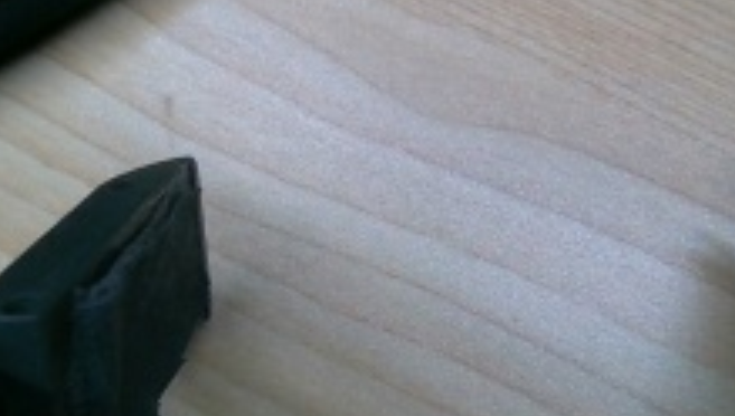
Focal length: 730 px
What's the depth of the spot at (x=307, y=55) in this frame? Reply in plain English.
Roughly 124 mm from the viewpoint.

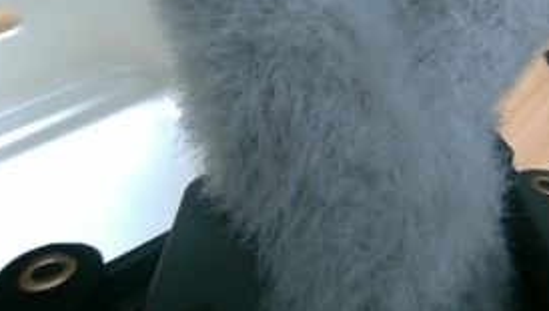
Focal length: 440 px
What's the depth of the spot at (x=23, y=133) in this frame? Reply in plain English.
Roughly 251 mm from the viewpoint.

